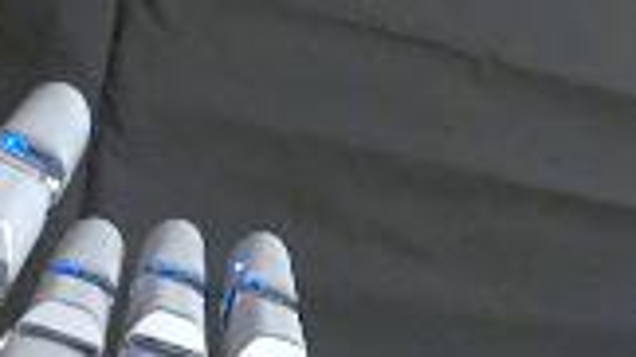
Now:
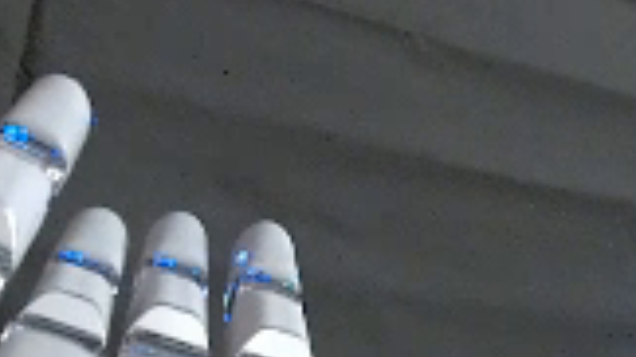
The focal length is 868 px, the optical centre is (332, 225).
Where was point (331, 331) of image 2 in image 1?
[391, 348]
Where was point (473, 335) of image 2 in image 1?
[542, 355]
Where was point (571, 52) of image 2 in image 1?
out of view
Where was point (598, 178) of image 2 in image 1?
out of view
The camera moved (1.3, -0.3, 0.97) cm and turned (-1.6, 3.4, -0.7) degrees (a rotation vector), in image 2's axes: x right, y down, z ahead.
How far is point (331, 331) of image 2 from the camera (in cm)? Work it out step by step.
In image 1: (391, 348)
Lens distortion: small, but non-square pixels can throw off triangulation
Depth ≈ 67.6 cm
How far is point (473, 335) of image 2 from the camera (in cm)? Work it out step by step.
In image 1: (542, 355)
Lens distortion: small, but non-square pixels can throw off triangulation
Depth ≈ 71.9 cm
